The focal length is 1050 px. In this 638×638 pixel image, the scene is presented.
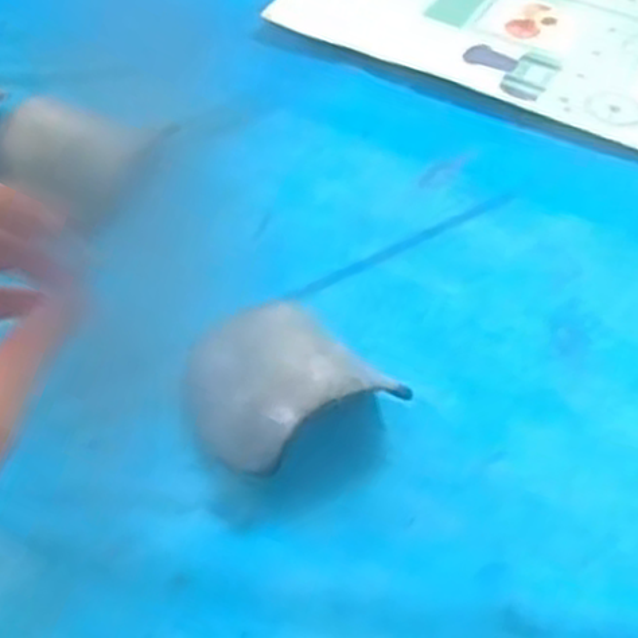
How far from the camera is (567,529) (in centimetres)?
47.0

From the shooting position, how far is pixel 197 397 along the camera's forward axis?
0.511m

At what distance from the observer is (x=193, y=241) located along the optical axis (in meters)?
0.582

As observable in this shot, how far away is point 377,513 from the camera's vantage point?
18.80 inches

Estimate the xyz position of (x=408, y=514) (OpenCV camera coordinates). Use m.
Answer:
(0.040, 0.087, 0.476)

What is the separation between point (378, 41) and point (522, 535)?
0.387 m

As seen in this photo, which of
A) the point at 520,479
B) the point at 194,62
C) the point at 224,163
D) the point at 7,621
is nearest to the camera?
the point at 7,621

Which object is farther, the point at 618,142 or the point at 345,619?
the point at 618,142

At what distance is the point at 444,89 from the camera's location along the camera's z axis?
690 mm

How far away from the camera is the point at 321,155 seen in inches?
25.42

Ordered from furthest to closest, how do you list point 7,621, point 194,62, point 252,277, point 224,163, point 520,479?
point 194,62 → point 224,163 → point 252,277 → point 520,479 → point 7,621

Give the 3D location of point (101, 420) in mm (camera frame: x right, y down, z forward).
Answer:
(-106, 49, 509)

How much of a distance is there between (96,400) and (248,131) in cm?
22.0

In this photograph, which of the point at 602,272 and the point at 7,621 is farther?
the point at 602,272

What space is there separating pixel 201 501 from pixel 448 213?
0.236m

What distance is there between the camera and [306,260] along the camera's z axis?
581 mm

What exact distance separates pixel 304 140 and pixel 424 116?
8.2 centimetres

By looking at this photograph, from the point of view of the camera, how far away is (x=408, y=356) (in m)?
0.538

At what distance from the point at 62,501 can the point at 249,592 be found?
9.9 cm

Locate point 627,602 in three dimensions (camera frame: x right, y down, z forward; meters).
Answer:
(0.128, 0.117, 0.447)

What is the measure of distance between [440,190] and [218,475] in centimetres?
23.8

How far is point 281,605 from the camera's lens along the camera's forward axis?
0.442 m

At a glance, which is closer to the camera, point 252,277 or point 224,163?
point 252,277
